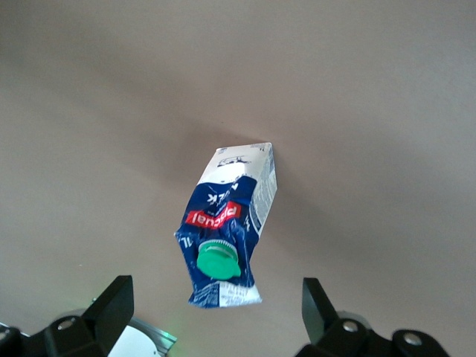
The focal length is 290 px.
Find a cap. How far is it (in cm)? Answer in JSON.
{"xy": [217, 262], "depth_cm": 21.3}
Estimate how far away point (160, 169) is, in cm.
41.8
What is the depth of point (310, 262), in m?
0.454
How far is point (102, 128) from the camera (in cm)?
40.2
